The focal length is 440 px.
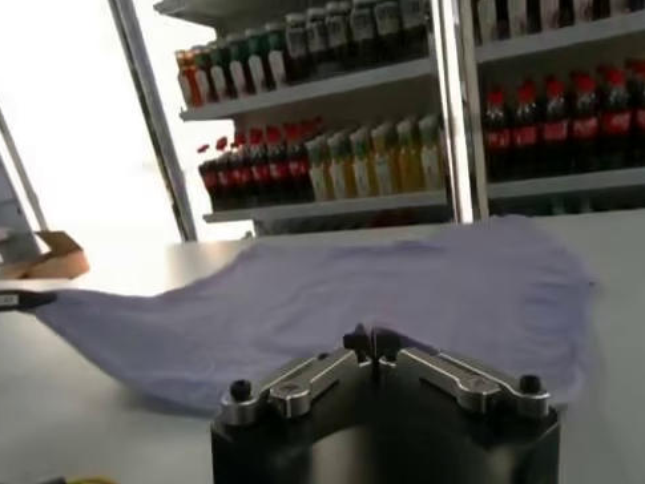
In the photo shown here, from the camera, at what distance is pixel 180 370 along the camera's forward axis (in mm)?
468

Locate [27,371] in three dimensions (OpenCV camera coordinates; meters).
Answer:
(-0.365, 0.161, 0.576)

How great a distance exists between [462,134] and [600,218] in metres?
0.51

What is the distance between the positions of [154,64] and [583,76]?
1.96 metres

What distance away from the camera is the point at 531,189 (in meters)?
1.12

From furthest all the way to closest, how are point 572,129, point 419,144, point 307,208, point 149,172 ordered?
1. point 149,172
2. point 307,208
3. point 419,144
4. point 572,129

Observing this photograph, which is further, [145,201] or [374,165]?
[145,201]

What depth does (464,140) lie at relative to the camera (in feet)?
3.51

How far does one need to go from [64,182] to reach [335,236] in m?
2.58

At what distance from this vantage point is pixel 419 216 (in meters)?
1.46

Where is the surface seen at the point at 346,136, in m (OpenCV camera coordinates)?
(0.077, -0.329, 1.377)

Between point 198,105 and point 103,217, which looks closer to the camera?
point 198,105

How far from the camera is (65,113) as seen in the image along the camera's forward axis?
2601 mm

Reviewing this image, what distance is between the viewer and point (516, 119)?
1107mm

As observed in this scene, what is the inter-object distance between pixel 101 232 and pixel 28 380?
2506 mm

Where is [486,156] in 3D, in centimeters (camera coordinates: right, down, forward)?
(44.5, -23.3, 116.5)

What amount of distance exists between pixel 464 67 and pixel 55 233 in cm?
273.2

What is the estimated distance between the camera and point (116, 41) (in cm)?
228.6

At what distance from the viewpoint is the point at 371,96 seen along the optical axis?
1538 millimetres

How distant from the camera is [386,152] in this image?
128.6cm

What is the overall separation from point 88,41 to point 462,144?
215.6 cm

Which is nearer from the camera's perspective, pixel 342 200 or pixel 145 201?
pixel 342 200

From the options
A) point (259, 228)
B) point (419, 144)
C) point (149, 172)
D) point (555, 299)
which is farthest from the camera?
point (149, 172)
